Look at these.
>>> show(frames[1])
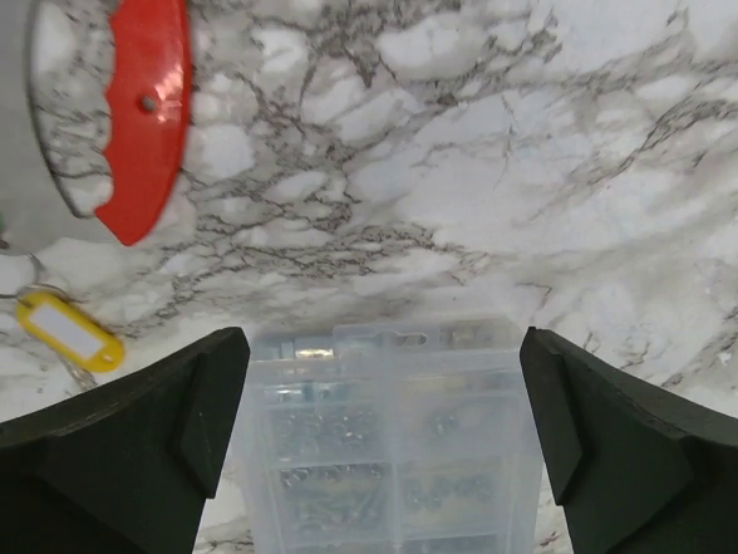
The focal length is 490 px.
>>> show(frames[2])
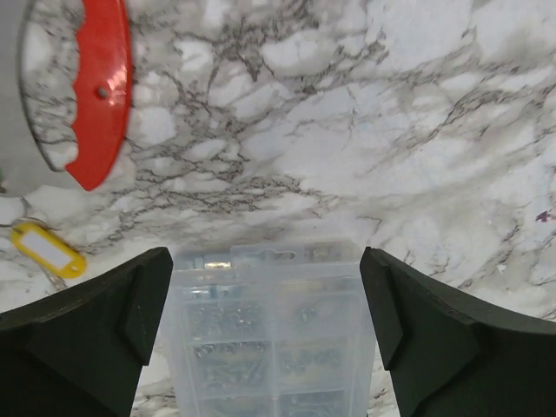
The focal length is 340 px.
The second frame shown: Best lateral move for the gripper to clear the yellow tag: right.
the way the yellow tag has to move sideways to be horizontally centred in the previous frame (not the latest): right.
